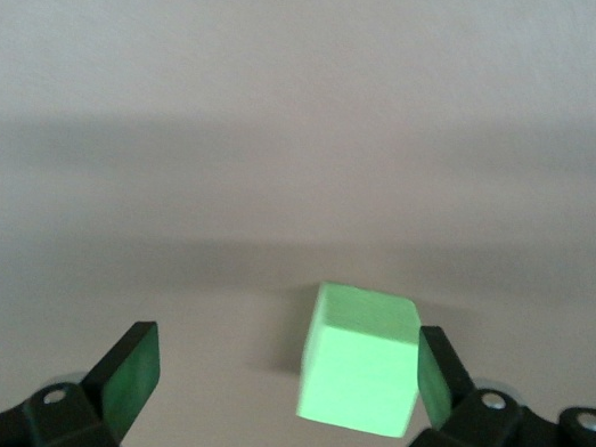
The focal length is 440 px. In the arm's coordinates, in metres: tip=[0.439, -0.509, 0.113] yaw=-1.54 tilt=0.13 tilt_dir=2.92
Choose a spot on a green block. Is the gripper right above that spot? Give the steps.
Green block: at (360, 375)
Going straight down, the gripper lands at: (306, 238)
Gap right in the picture: about 0.031 m
Gap up in the picture: about -0.057 m
Picture right, in the arm's axes = (cos(yaw), sin(yaw)) = (cos(-1.54), sin(-1.54)) = (0.031, -1.000)
Picture up, in the arm's axes = (-sin(yaw), cos(yaw)) = (1.000, 0.031)
Move = gap right * picture right + gap up * picture up = 0.031 * (0.031, -1.000) + (-0.057) * (1.000, 0.031) = (-0.056, -0.033) m
Target = tip + move = (0.439, -0.509) + (-0.056, -0.033) = (0.383, -0.542) m
Distance to move = sqrt((-0.056)^2 + (-0.033)^2) = 0.065 m
Lined up (within 0.02 m)? 0.065 >= 0.02, so no
